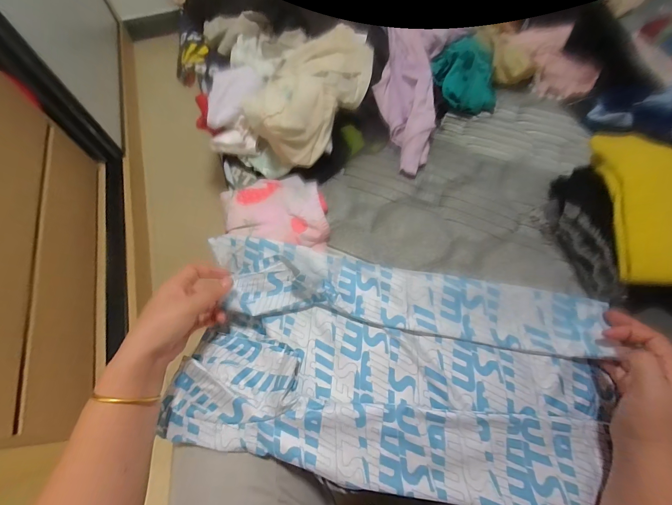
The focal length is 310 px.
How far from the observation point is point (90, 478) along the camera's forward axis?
0.963 ft

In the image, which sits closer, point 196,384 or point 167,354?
point 167,354

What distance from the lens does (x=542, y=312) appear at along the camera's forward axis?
0.419 m

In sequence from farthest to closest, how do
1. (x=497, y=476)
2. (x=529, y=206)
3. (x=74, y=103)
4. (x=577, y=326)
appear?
(x=74, y=103)
(x=529, y=206)
(x=577, y=326)
(x=497, y=476)

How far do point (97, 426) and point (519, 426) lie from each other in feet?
1.507

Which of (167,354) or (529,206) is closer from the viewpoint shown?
(167,354)

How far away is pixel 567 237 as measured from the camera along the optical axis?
449 mm

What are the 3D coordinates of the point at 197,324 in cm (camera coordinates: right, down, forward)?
(-19.5, 10.0, 43.0)

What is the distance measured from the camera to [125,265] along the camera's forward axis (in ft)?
3.036

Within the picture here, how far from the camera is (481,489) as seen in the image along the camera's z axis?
34.8 centimetres

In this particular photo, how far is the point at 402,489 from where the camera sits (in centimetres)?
34.3

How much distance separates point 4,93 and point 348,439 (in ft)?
3.627

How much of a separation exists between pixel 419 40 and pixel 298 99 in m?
0.275

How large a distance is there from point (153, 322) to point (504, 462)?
437mm

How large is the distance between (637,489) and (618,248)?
10.79 inches

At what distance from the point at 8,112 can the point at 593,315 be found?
1.283 m

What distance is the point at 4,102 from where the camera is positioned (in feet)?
2.465

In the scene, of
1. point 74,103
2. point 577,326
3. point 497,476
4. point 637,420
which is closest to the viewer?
point 637,420

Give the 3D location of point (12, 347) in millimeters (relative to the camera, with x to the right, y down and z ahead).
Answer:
(-630, 186, 596)

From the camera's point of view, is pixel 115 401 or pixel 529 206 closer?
pixel 115 401

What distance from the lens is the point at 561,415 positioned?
36.7 centimetres

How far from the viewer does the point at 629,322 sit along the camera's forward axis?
375 millimetres

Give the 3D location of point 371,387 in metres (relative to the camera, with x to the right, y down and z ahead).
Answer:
(0.045, 0.171, 0.388)
